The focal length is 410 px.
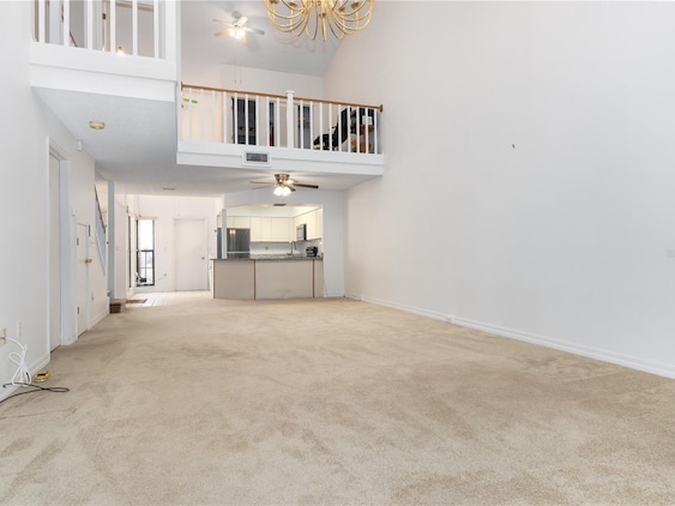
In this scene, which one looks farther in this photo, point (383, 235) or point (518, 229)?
point (383, 235)

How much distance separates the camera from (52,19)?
3675 mm

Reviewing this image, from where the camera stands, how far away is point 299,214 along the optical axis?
34.4 ft

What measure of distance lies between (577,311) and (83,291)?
201 inches

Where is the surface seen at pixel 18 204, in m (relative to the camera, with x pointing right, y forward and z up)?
(-2.23, 2.76, 0.34)

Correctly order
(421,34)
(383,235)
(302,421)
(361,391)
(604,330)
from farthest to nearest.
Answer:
(383,235)
(421,34)
(604,330)
(361,391)
(302,421)

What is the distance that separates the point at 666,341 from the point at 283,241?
8.85 meters

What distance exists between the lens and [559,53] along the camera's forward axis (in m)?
3.61

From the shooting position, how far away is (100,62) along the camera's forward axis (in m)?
3.17

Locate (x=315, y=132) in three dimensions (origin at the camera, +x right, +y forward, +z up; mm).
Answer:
(-524, 9652, 2873)

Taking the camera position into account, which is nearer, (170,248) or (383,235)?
(383,235)

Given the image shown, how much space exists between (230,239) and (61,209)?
582 centimetres

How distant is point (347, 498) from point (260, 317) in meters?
4.45

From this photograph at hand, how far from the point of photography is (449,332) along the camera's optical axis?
4.46 metres

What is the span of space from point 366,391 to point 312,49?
8.53 m

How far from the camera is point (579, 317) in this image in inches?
137

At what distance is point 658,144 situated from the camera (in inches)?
115

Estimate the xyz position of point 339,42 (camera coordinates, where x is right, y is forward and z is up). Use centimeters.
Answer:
(4, 884, 459)

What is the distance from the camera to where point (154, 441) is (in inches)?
73.7

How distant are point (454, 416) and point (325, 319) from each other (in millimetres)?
3391

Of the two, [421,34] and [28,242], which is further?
[421,34]

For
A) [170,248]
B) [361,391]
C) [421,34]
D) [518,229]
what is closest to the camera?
[361,391]

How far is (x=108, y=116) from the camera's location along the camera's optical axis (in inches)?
148
